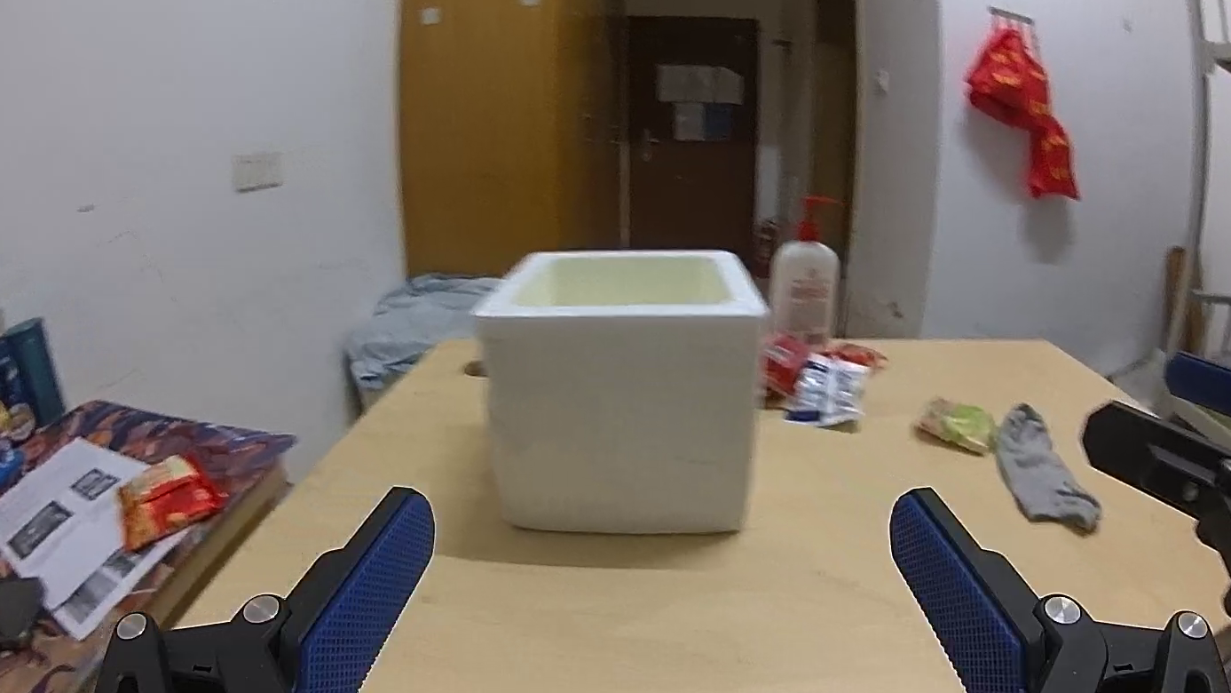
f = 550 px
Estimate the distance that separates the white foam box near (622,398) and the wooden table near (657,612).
132 mm
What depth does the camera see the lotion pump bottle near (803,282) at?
627 mm
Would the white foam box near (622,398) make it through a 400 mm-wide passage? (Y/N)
Y
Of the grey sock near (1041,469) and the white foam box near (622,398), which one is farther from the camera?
the grey sock
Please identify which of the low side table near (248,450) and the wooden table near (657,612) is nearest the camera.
the wooden table
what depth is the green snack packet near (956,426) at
457 mm
